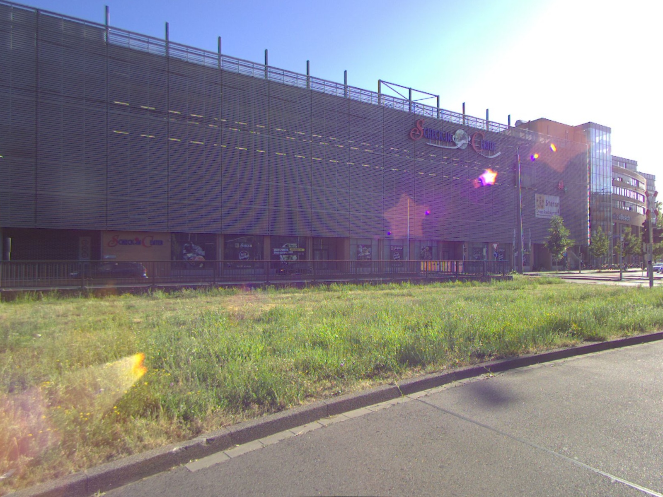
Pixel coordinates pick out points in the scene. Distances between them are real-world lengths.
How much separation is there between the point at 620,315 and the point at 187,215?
134 ft

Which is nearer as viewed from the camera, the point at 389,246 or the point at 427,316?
the point at 427,316

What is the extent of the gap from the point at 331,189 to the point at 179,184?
17.9 meters

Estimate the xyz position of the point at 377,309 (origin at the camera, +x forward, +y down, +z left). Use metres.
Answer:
(9.14, 1.32, -1.04)

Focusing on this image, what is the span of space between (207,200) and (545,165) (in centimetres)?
6053

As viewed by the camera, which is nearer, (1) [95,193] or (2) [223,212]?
(1) [95,193]

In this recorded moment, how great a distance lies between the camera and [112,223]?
39696 mm

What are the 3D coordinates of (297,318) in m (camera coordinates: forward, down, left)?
(8.68, 1.42, 0.71)

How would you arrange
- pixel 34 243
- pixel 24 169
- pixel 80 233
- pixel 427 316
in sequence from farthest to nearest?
pixel 34 243 → pixel 80 233 → pixel 24 169 → pixel 427 316

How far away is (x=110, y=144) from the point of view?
131ft

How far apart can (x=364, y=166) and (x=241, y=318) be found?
46.2 metres

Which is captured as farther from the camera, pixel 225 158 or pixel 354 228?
pixel 354 228

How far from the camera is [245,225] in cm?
4579

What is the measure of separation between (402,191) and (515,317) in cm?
4863

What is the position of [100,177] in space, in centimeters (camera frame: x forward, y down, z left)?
(3935, -648, 2176)

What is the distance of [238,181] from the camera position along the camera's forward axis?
45.7m

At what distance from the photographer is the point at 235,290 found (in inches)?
681

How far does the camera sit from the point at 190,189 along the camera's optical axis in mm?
43189

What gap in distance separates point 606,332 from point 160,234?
41537 mm

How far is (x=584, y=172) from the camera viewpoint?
7784 centimetres

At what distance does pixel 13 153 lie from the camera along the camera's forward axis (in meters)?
36.3

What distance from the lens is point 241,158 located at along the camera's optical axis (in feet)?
150

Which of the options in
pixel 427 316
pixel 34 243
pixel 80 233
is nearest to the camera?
pixel 427 316
